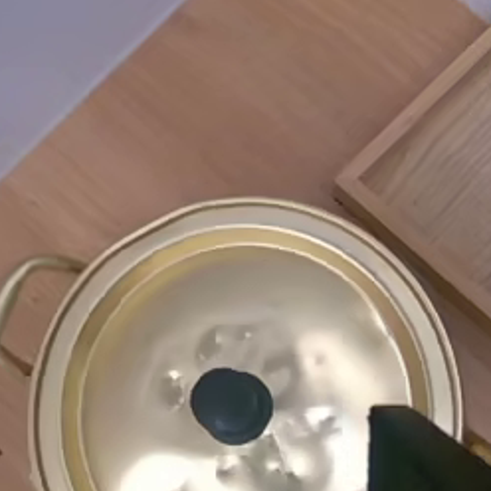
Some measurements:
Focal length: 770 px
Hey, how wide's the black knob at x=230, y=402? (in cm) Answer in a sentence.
The real-world width of the black knob at x=230, y=402 is close to 2.4 cm.
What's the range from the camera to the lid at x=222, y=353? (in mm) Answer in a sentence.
The camera sees the lid at x=222, y=353 at a depth of 236 mm.
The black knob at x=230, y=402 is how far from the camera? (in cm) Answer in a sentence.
Along the camera's viewing axis, the black knob at x=230, y=402 is 23.1 cm out.
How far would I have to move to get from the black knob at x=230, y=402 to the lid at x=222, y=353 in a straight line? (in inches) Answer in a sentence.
The 3D distance between the black knob at x=230, y=402 and the lid at x=222, y=353 comes to 0.6 in.
